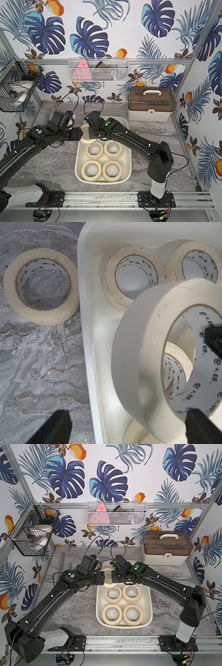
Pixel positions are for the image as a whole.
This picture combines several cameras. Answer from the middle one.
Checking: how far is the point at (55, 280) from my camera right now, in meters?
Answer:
~0.328 meters
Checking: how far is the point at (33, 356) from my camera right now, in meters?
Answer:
~0.310 meters
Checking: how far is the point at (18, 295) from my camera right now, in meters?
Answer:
~0.281 meters
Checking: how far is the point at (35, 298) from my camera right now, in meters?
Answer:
~0.319 meters
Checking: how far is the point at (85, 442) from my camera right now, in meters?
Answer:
~0.307 meters
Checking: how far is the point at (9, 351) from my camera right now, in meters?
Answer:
~0.305 meters
